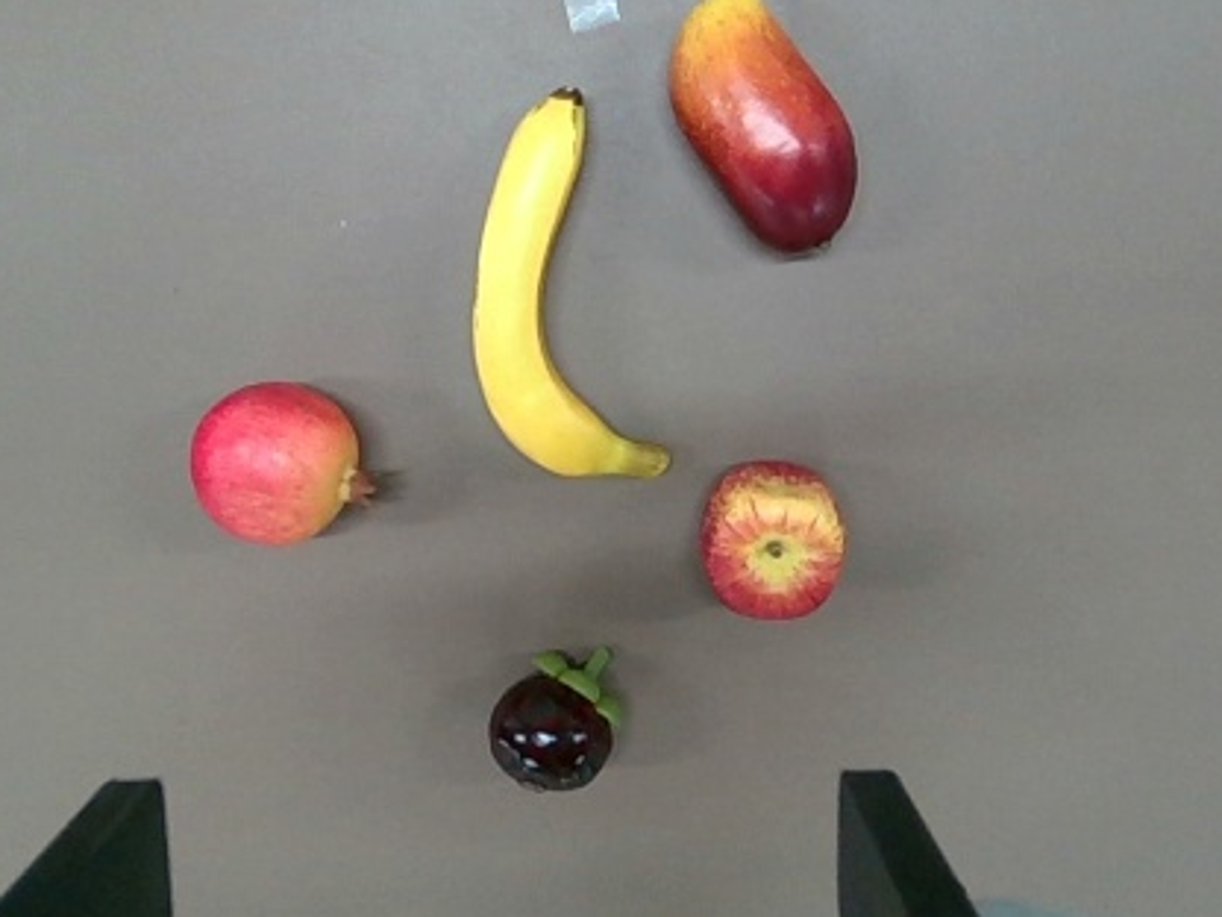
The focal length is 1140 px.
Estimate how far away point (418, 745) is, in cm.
60.6
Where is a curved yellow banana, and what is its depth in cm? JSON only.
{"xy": [536, 410], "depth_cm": 53.9}
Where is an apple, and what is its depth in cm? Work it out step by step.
Position in the image: (771, 518)
Edges: (774, 459), (774, 618)
Apparent span = 618 - 459 = 159 px
True span: about 7.3 cm
Depth = focal length * true span / apparent span = 1140 * 7.3 / 159 = 52.3 cm
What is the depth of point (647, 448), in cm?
56.2
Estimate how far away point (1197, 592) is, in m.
0.57
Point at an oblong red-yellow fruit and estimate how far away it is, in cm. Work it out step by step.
Position in the image: (759, 116)
Edges: (687, 14), (839, 231)
Apparent span = sqrt((839 - 687)^2 + (231 - 14)^2) = 265 px
True span: about 11.7 cm
Depth = focal length * true span / apparent span = 1140 * 11.7 / 265 = 50.3 cm
